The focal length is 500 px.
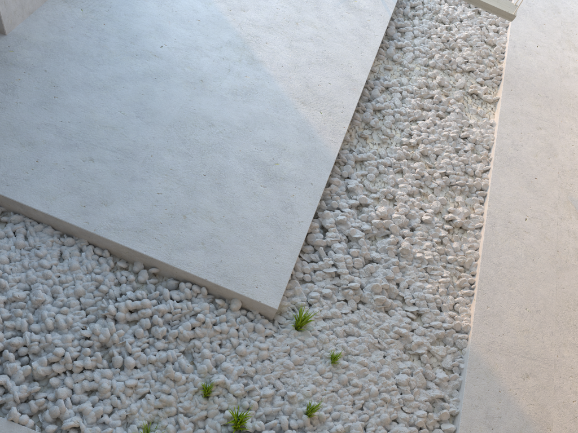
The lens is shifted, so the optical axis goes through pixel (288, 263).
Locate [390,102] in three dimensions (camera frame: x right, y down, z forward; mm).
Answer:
(589, -933, 2882)

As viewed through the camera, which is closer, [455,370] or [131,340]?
[131,340]

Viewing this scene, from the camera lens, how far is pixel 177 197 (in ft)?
6.87

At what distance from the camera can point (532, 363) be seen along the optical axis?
2.17 meters

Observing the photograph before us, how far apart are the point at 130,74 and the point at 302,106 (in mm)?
852

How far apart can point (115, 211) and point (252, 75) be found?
1.09 m

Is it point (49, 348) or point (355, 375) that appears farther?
point (355, 375)

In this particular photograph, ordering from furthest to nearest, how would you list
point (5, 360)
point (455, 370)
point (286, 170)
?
point (286, 170)
point (455, 370)
point (5, 360)

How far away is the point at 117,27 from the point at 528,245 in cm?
236

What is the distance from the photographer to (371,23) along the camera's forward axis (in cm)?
308

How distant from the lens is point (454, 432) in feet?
6.43

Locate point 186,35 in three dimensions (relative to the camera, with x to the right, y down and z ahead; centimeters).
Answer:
(-54, -120, 262)

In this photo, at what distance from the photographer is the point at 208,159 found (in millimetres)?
2235

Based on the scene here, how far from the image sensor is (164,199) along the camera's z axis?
6.80 ft

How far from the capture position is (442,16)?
11.4 ft

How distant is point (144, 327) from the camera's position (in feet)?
6.09

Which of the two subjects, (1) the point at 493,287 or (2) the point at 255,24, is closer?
(1) the point at 493,287

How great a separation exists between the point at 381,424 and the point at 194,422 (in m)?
0.70

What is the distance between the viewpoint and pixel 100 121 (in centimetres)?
220

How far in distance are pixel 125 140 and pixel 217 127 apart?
0.43m

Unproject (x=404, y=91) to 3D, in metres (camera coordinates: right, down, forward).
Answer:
(0.68, -1.02, 2.94)

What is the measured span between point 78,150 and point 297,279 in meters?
1.07

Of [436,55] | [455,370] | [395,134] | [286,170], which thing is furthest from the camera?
[436,55]
